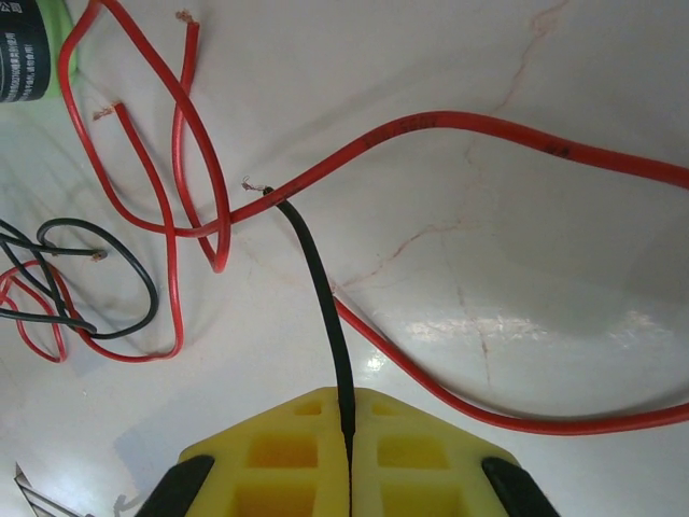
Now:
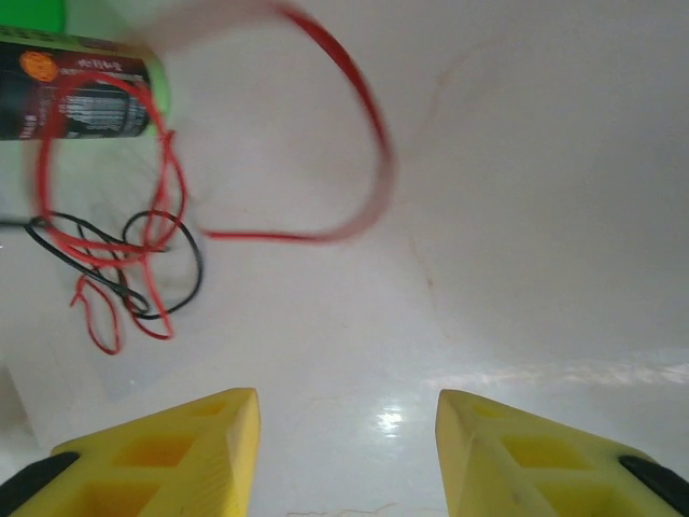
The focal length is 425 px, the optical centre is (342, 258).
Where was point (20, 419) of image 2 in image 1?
out of view
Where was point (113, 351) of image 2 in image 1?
[57, 358]
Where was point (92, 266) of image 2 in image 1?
[17, 263]
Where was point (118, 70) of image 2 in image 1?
out of view
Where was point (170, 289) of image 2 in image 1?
[115, 310]
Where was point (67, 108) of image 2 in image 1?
out of view
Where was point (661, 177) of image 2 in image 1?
out of view
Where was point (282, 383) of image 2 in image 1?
hidden
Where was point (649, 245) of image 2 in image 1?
out of view
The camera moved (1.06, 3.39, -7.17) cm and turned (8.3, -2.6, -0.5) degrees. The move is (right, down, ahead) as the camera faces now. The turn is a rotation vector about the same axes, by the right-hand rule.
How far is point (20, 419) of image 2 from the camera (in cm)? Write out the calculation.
Match in image 1: out of view, so can't triangulate
Estimated depth ≈ 63.6 cm
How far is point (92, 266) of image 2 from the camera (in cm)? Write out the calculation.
Match in image 1: (17, 263)
Lens distortion: small
Corrected for the turn = (17, 263) rotated by (-8.3, 2.6, 0.5) degrees = (43, 321)
Disparity in y = 321 - 266 = 55 px
Pixels from centre = 321 - 258 = 63 px
Depth = (focal length * move down - pixels from centre * move ahead) / disparity = (425 * 3.39 - 63 * (-7.17)) / 55 = (1440.75 - (-451.71)) / 55 = 1892.46 / 55 = 34.4 cm
